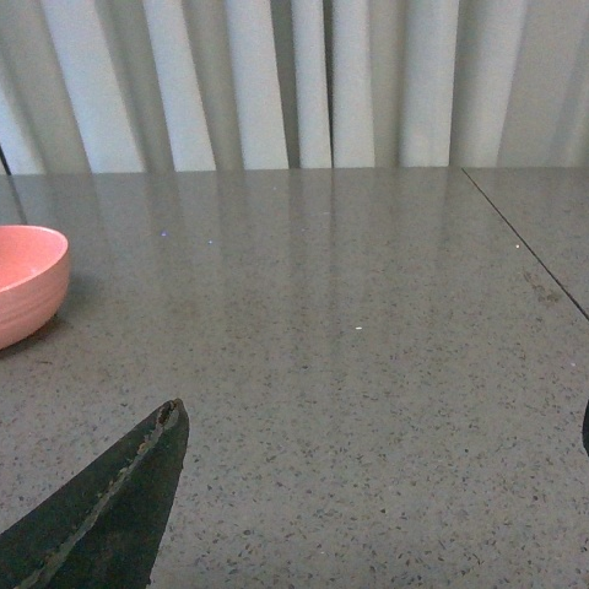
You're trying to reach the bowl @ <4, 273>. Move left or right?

left

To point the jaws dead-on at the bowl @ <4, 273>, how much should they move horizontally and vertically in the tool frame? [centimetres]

26.9 left, 10.4 down

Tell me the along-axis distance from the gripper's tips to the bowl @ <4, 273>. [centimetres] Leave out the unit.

26.8

